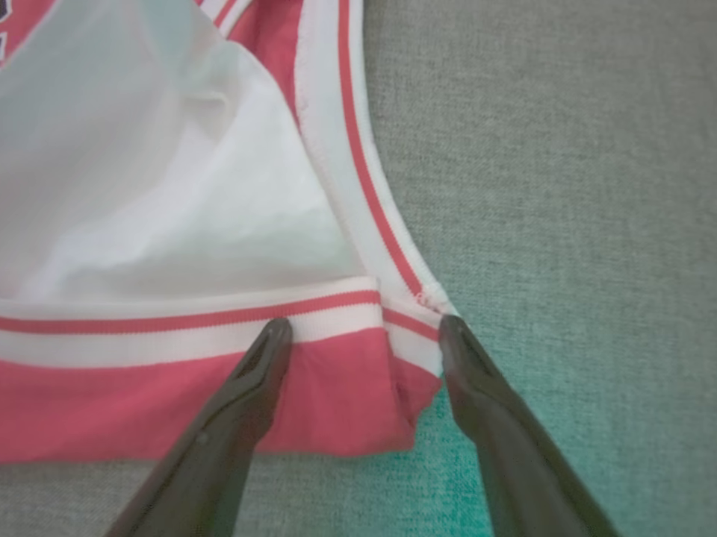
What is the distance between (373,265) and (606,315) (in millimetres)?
73

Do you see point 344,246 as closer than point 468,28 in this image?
Yes

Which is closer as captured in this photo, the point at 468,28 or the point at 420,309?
the point at 420,309

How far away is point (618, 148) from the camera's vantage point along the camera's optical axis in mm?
124

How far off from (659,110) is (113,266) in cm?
18.2

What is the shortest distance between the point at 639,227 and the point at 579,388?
55 millimetres

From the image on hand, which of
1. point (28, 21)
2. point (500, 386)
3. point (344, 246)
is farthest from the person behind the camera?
point (28, 21)

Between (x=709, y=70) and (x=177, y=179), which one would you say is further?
(x=709, y=70)

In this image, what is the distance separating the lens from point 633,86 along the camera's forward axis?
130mm

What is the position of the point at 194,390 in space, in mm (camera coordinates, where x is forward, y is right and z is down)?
(99, -45, 34)

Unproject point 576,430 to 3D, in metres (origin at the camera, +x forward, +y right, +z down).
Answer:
(0.102, 0.063, 0.047)

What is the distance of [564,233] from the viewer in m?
0.115

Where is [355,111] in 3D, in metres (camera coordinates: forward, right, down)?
(0.118, -0.001, -0.049)

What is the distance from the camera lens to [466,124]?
12.4 centimetres

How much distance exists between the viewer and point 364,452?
9.8 centimetres

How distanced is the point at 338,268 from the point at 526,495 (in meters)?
0.069

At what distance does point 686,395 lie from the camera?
10.5 centimetres

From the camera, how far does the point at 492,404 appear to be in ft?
0.238

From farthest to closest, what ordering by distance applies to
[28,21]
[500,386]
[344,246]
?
[28,21]
[344,246]
[500,386]

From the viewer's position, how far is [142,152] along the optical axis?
0.368 ft

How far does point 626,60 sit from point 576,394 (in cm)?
11.9

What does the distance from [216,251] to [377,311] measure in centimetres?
4.7

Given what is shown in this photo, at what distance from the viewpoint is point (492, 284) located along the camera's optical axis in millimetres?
111
